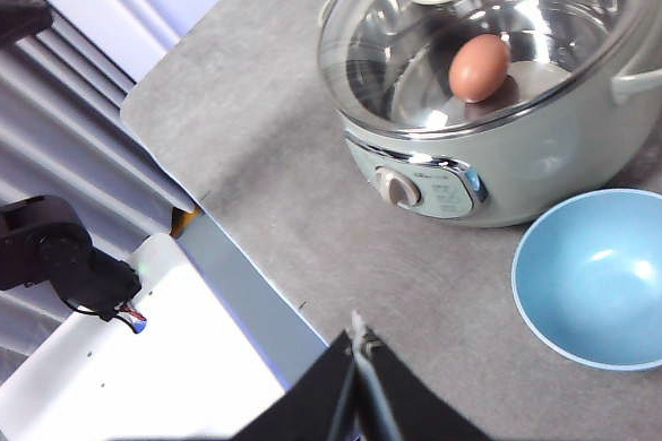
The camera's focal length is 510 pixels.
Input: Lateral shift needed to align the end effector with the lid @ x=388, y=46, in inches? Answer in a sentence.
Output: The lateral shift required before the jaws line up with the lid @ x=388, y=46 is 1.1 in to the right.
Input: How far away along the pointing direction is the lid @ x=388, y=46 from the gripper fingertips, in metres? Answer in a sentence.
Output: The forward offset of the lid @ x=388, y=46 from the gripper's fingertips along the tool axis is 0.368 m.
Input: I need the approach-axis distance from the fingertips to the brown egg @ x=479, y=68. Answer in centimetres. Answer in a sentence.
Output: The axial distance from the jaws to the brown egg @ x=479, y=68 is 30.4 cm.
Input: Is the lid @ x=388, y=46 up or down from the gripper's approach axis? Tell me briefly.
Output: Move the gripper up.
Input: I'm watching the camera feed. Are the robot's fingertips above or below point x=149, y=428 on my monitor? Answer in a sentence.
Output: In the image, the robot's fingertips are above point x=149, y=428.
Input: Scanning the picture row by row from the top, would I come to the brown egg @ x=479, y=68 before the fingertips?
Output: Yes.
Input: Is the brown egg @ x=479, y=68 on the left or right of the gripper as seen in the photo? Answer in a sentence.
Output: With the gripper as reference, the brown egg @ x=479, y=68 sits to the right.
